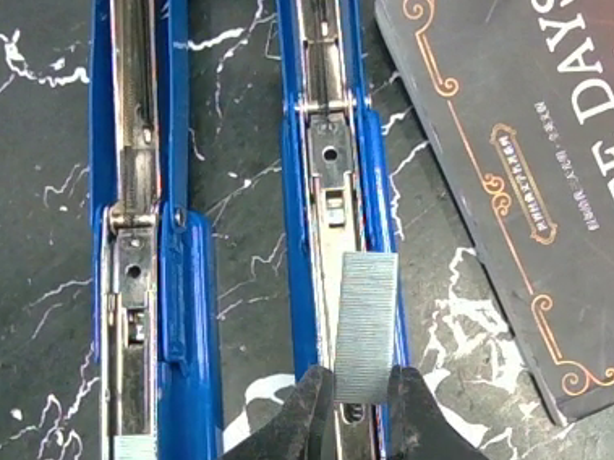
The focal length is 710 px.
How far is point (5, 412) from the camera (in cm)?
21.6
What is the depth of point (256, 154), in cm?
22.6
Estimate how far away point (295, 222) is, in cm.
21.4
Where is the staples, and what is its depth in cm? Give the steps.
Pixel: (365, 324)
Endpoints: (360, 402), (373, 253)
Size in pixels = √((373 − 360)² + (402 − 253)²) = 150 px
Real size ≈ 3.2 cm
Depth = focal length × real size / size in pixels = 710 × 3.2 / 150 = 15.1 cm
